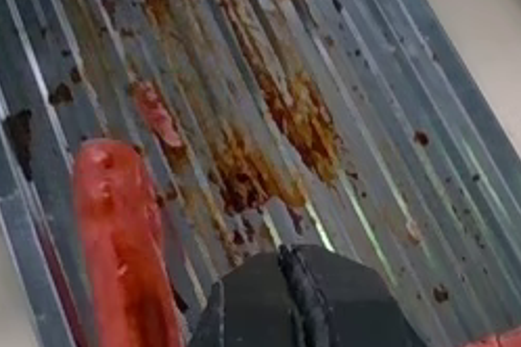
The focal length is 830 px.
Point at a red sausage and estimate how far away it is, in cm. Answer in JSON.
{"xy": [120, 222], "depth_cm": 22.4}
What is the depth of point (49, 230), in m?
0.26
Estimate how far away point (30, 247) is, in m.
0.26
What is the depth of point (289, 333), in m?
0.07
